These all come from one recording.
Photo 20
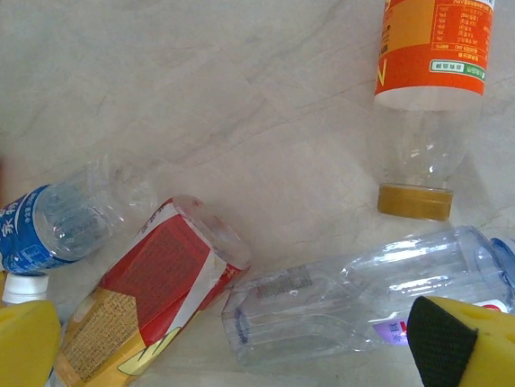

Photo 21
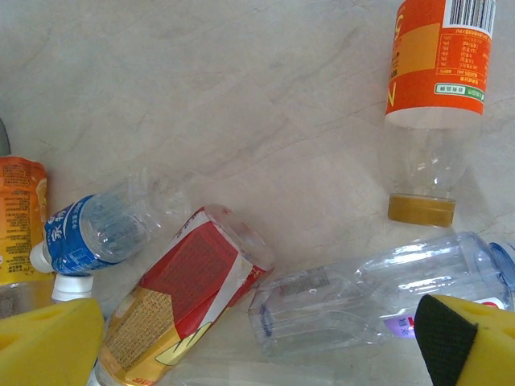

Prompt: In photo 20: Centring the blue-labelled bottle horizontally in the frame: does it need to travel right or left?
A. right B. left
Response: A. right

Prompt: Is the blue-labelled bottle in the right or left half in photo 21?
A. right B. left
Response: B. left

